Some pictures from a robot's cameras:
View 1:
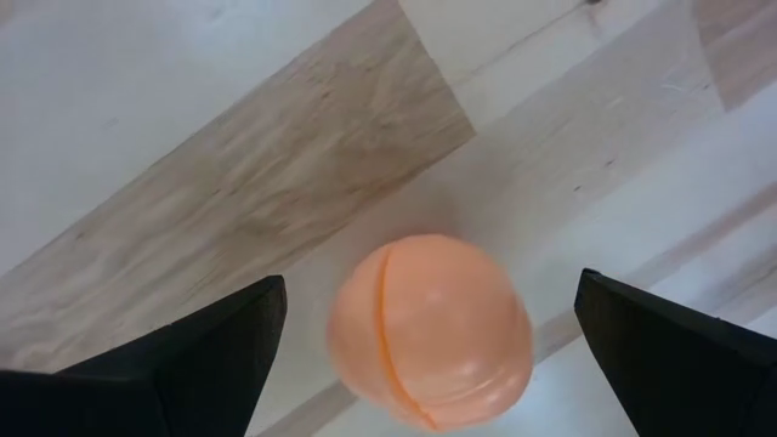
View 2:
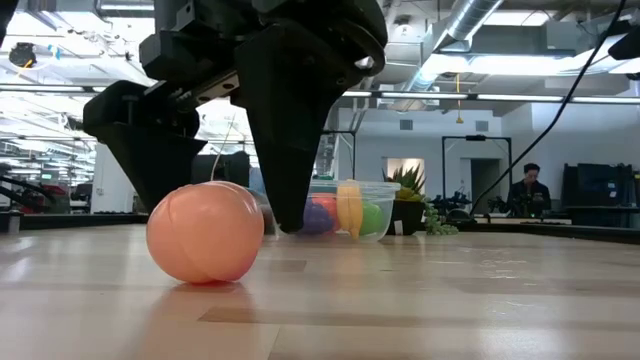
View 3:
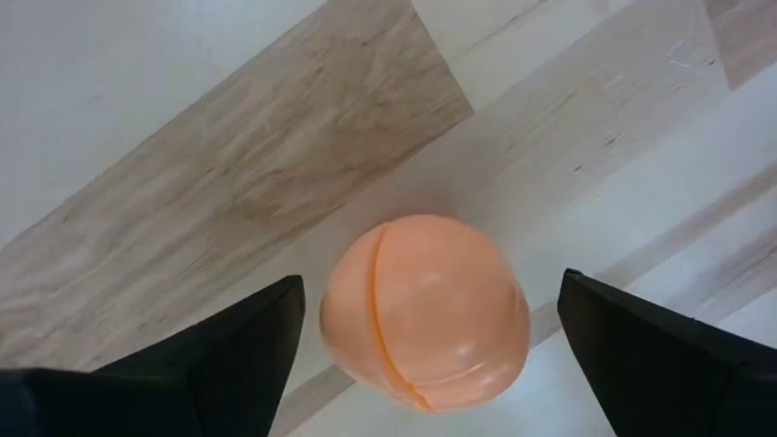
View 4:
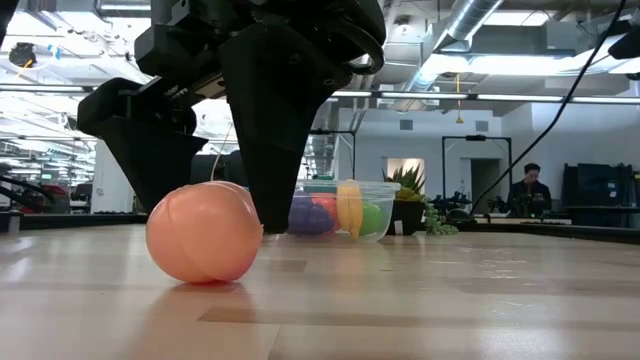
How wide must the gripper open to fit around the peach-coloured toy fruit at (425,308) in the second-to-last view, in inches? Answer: The peach-coloured toy fruit at (425,308) in the second-to-last view: about 2.1 inches.
